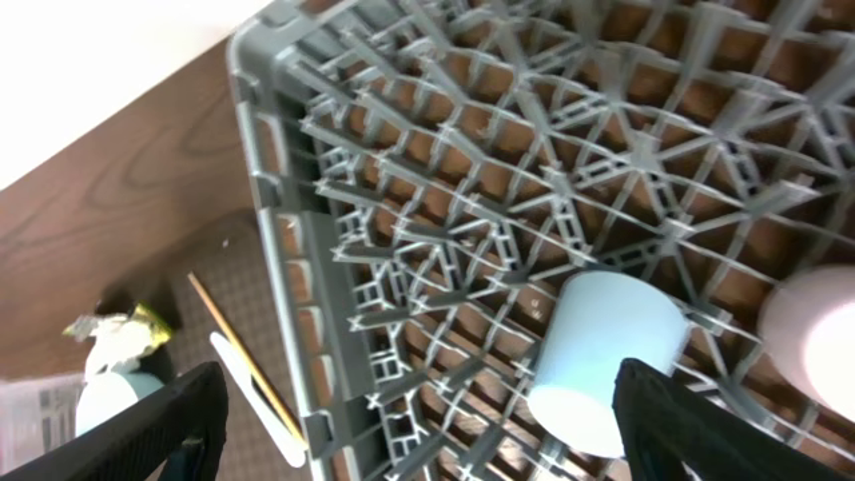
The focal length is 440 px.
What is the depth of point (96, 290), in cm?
58.1
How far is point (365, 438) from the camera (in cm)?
35.5
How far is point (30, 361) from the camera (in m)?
0.633
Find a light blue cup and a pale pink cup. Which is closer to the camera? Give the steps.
Light blue cup: pixel (619, 321), depth ≈ 23.8 cm
Pale pink cup: pixel (808, 309), depth ≈ 19.7 cm
Depths: 19.7 < 23.8
Closer: pale pink cup
